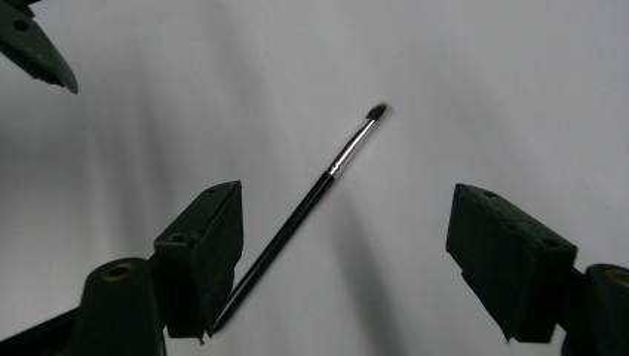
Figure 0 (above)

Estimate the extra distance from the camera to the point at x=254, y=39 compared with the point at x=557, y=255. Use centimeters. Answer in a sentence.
The camera's distance to the point at x=254, y=39 is greater than its distance to the point at x=557, y=255 by 15.6 centimeters.
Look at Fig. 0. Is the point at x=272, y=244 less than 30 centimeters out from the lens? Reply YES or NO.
YES
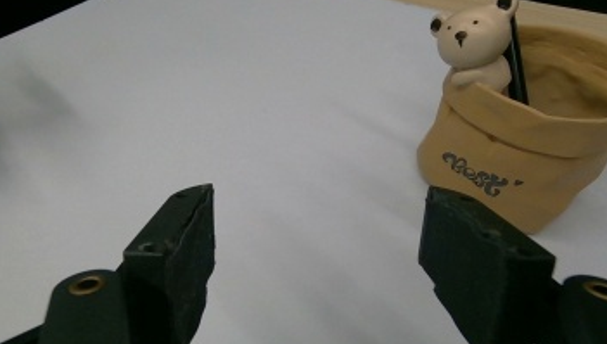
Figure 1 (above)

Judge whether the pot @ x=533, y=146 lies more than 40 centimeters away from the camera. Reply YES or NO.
NO
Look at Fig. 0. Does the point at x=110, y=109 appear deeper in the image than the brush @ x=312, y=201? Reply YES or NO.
YES
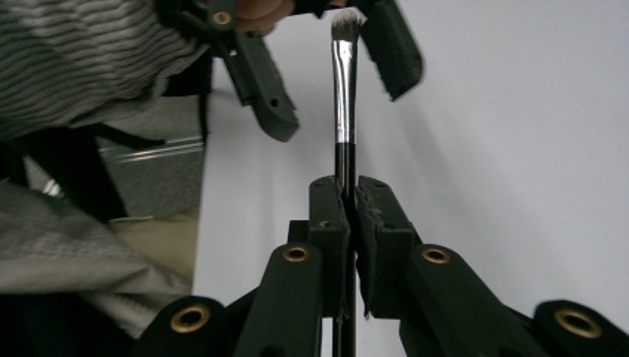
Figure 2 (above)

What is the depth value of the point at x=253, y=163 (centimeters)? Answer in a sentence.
The camera is separated from the point at x=253, y=163 by 27.4 centimeters.
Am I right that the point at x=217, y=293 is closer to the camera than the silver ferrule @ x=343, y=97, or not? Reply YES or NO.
NO
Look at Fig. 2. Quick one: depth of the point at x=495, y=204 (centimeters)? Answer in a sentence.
The z-distance from the camera to the point at x=495, y=204 is 22.4 centimeters.
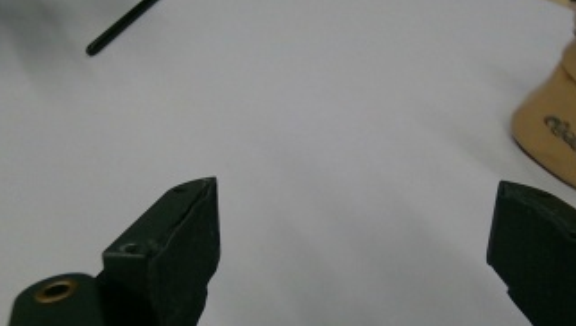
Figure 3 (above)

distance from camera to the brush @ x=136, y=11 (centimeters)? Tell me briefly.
The camera is separated from the brush @ x=136, y=11 by 36.1 centimeters.
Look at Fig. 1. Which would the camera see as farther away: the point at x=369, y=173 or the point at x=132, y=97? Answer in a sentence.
Seen from the camera, of the point at x=369, y=173 and the point at x=132, y=97 the further one is the point at x=132, y=97.
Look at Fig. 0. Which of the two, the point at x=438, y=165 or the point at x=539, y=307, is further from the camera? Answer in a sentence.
Between the point at x=438, y=165 and the point at x=539, y=307, the one lying at greater depth is the point at x=438, y=165.
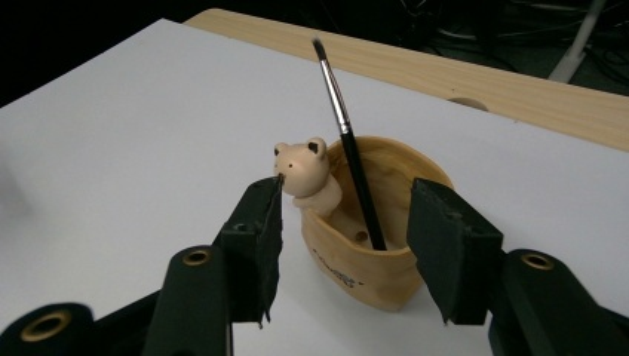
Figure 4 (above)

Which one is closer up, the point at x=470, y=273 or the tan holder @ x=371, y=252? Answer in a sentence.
Of the point at x=470, y=273 and the tan holder @ x=371, y=252, the camera is closer to the point at x=470, y=273.
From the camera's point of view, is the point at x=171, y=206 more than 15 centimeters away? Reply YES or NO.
YES
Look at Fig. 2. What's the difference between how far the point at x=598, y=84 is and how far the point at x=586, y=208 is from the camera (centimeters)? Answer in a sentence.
The distance from the camera to the point at x=598, y=84 exceeds that to the point at x=586, y=208 by 7.3 centimeters.
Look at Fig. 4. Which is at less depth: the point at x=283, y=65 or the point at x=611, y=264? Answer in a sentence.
Of the point at x=283, y=65 and the point at x=611, y=264, the lower depth value goes to the point at x=611, y=264.
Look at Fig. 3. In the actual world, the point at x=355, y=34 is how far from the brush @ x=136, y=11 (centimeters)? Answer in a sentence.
distance from the point at x=355, y=34 to the brush @ x=136, y=11 is roughly 19.7 centimeters
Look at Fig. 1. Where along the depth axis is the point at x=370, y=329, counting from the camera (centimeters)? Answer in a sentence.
As far as I can tell, the point at x=370, y=329 is 17.5 centimeters from the camera.
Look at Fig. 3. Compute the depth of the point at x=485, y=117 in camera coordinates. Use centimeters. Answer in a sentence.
From where the picture was taken, the point at x=485, y=117 is about 26.0 centimeters away.
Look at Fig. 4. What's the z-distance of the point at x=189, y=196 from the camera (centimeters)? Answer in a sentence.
The range from the camera to the point at x=189, y=196 is 28.9 centimeters.
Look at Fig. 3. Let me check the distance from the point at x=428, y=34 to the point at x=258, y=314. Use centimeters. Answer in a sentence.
The 3D distance between the point at x=428, y=34 and the point at x=258, y=314 comes to 26.6 centimeters.
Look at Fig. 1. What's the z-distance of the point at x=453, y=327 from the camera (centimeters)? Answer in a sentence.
The distance from the camera to the point at x=453, y=327 is 17.1 centimeters.
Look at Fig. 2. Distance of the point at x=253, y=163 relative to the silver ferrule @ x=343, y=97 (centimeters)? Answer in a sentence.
The 3D distance between the silver ferrule @ x=343, y=97 and the point at x=253, y=163 comes to 18.5 centimeters.
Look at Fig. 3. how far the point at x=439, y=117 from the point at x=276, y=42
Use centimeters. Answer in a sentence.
distance from the point at x=439, y=117 to the point at x=276, y=42 is roughly 14.9 centimeters
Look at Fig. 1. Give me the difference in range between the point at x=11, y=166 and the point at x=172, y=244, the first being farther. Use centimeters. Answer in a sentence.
Taking the point at x=172, y=244 as the reference, the point at x=11, y=166 is farther away by 22.4 centimeters.
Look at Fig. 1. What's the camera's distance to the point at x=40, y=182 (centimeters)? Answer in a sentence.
The estimated depth of the point at x=40, y=182 from the camera is 27.6 centimeters.
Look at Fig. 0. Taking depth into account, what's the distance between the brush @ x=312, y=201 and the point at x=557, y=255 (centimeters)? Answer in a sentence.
The actual distance between the brush @ x=312, y=201 and the point at x=557, y=255 is close to 12.6 centimeters.
